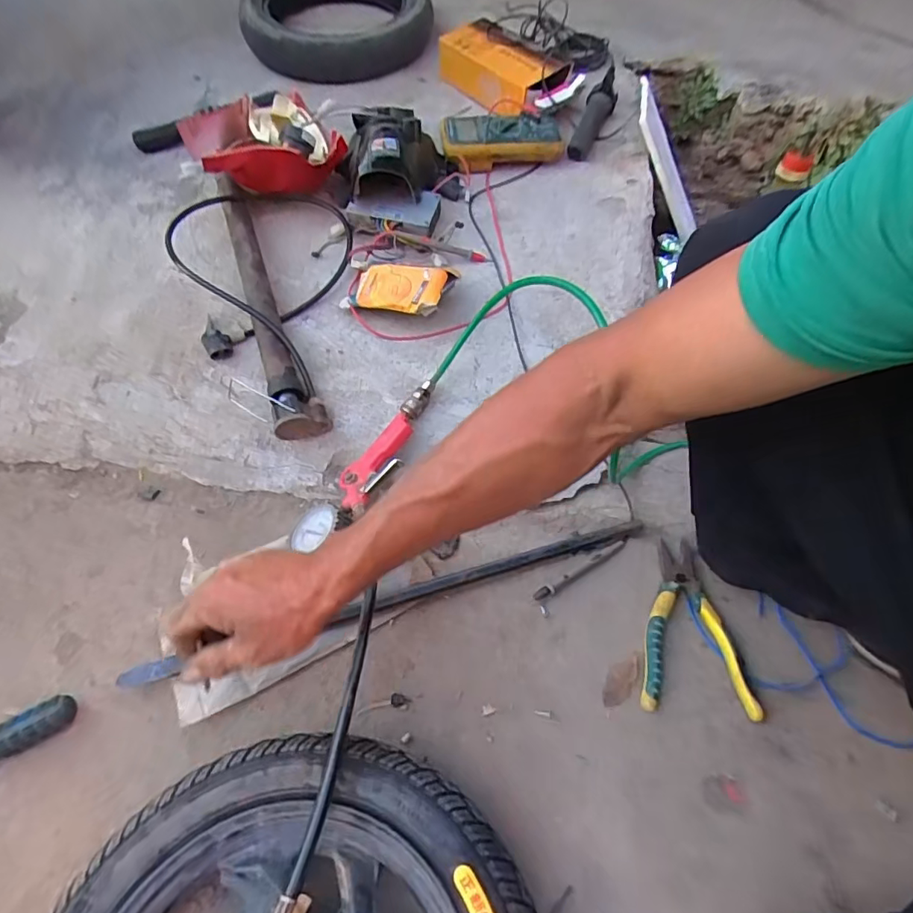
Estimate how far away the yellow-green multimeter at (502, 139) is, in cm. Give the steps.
Edge pixels: (442, 146), (562, 139)
Physical size across the view ≈ 18.5 cm
Size in the image = sqrt((562 - 442)^2 + (146 - 139)^2) = 120 px
Focal length ≈ 530 px
Depth = focal length * physical size / size in the image = 530 * 18.5 / 120 = 81.7 cm
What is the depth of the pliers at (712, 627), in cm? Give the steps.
Edge pixels: (658, 542), (658, 708)
Physical size across the view ≈ 17.1 cm
Size in the image = 708 - 542 = 166 px
Depth = focal length * physical size / size in the image = 530 * 17.1 / 166 = 54.6 cm
